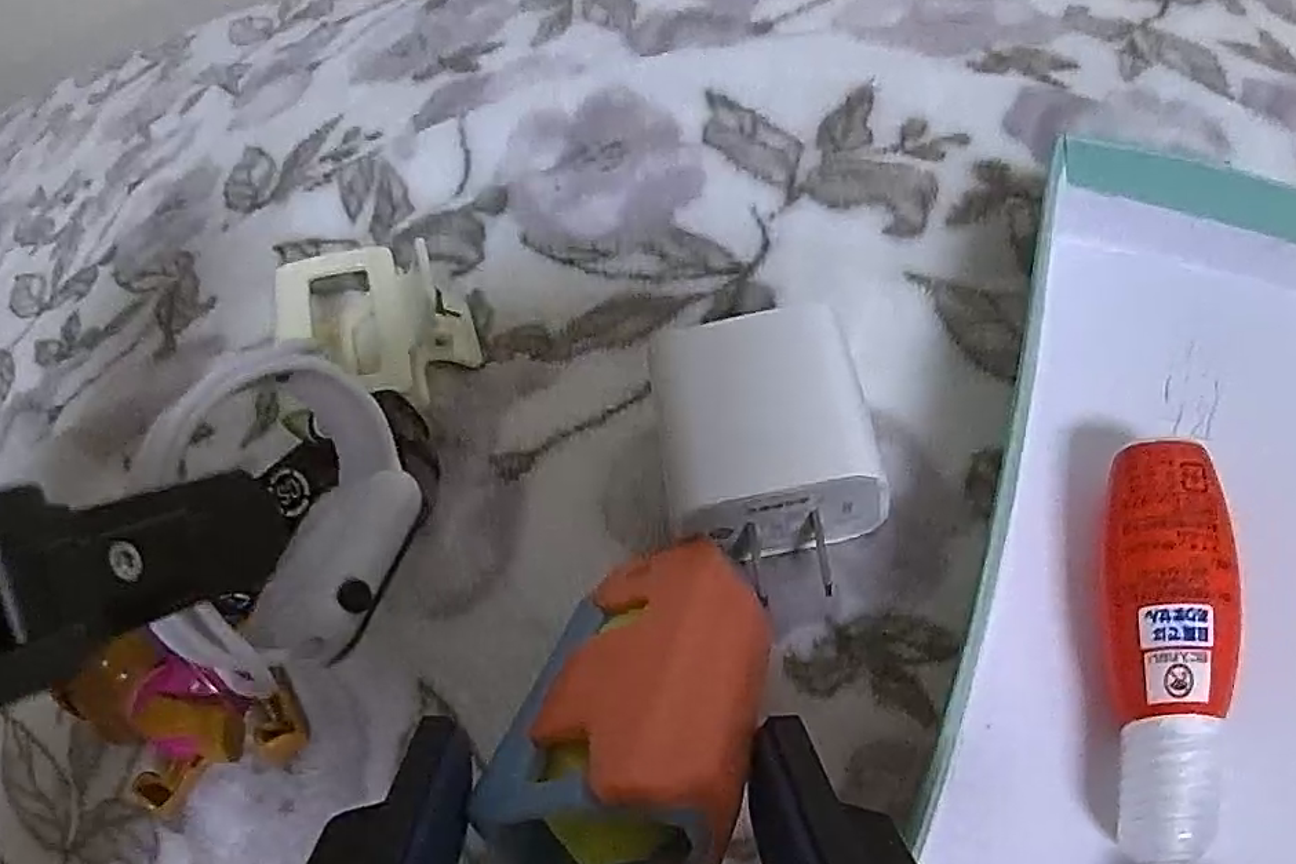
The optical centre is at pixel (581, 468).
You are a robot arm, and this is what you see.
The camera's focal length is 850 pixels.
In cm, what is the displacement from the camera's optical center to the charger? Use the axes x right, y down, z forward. (3.2, -1.0, 15.4)
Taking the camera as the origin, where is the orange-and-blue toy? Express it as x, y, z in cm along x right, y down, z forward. (0.2, 3.3, 9.9)
